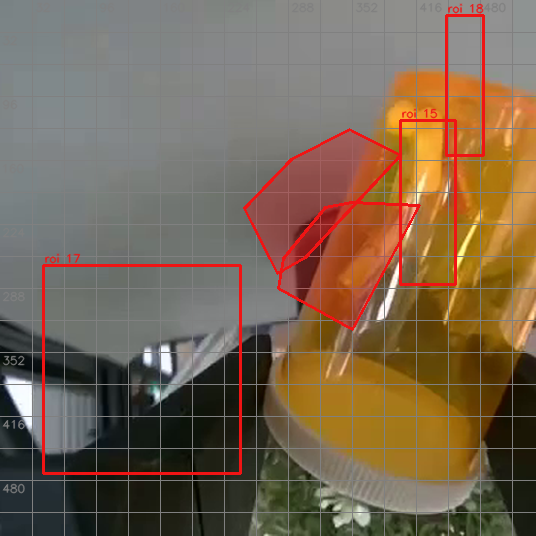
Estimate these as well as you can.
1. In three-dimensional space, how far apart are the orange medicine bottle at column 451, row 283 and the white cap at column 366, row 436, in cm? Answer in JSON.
{"answer_cm": 2.7}
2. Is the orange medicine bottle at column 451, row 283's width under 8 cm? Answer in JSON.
{"answer": true}
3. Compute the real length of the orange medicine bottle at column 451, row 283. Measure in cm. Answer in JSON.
{"answer_cm": 6.7}
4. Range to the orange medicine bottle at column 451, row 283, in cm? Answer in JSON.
{"answer_cm": 7.5}
